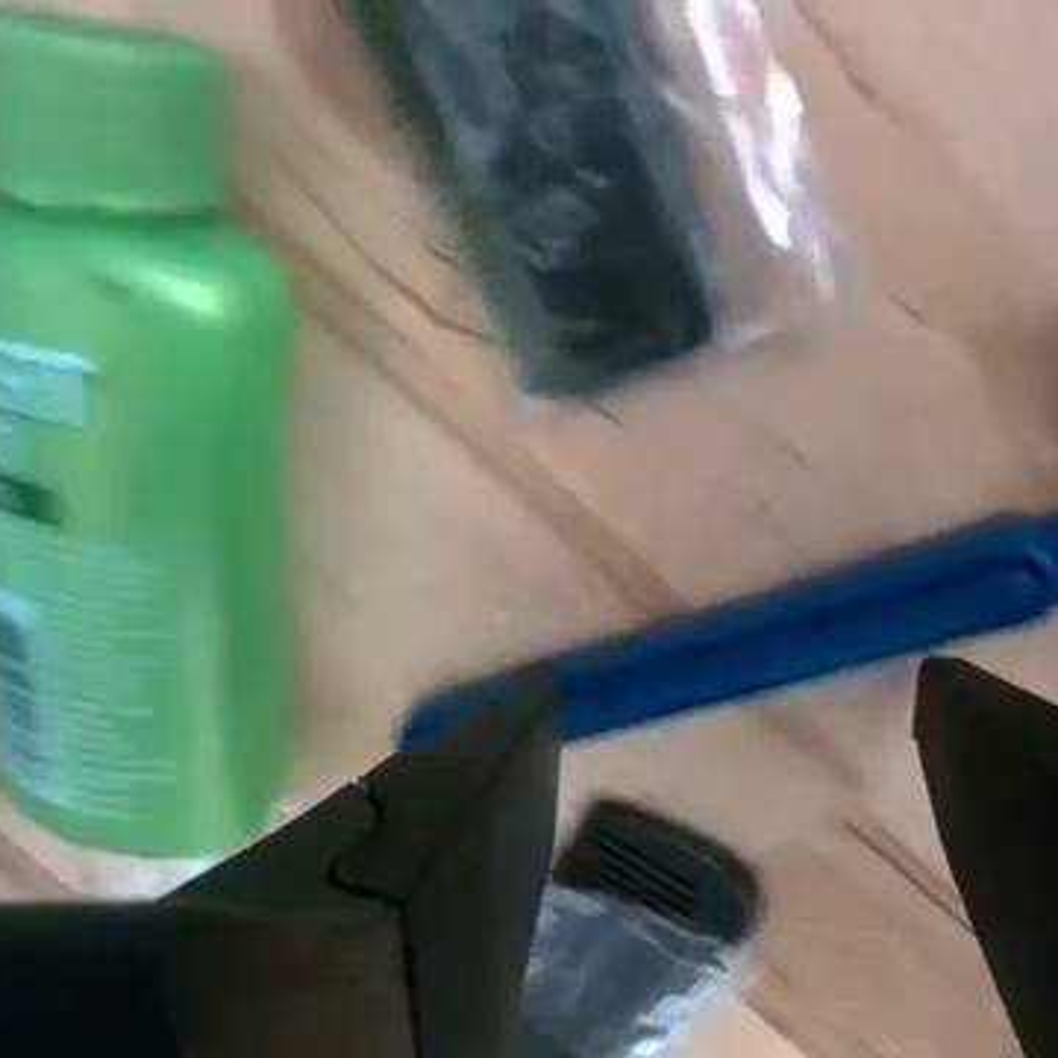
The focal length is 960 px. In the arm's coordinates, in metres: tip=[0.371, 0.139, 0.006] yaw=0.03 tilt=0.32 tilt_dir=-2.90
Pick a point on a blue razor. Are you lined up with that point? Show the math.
Blue razor: pixel (941, 589)
Where the gripper would land: (756, 693)
Offset right in the image: about 0.019 m
Offset up in the image: about 0.016 m
Image right, in the arm's axes = (cos(yaw), sin(yaw)) = (cos(0.03), sin(0.03)) = (1.000, 0.030)
Image up, in the arm's axes = (-sin(yaw), cos(yaw)) = (-0.030, 1.000)
Move = offset right * image right + offset up * image up = 0.019 * (1.000, 0.030) + 0.016 * (-0.030, 1.000) = (0.019, 0.017) m
Target = tip + move = (0.371, 0.139) + (0.019, 0.017) = (0.390, 0.156) m
Distance to move = sqrt(0.019^2 + 0.017^2) = 0.025 m
Lined up (within 0.02 m)? 0.025 >= 0.02, so no
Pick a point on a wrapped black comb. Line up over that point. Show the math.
Wrapped black comb: pixel (559, 177)
Where the gripper would land: (756, 693)
Offset right in the image: about -0.022 m
Offset up in the image: about 0.055 m
Image right, in the arm's axes = (cos(yaw), sin(yaw)) = (cos(0.03), sin(0.03)) = (1.000, 0.030)
Image up, in the arm's axes = (-sin(yaw), cos(yaw)) = (-0.030, 1.000)
Move = offset right * image right + offset up * image up = -0.022 * (1.000, 0.030) + 0.055 * (-0.030, 1.000) = (-0.024, 0.054) m
Target = tip + move = (0.371, 0.139) + (-0.024, 0.054) = (0.347, 0.193) m
Distance to move = sqrt((-0.024)^2 + 0.054^2) = 0.059 m
Lined up before moving (within 0.02 m)? 0.059 >= 0.02, so no
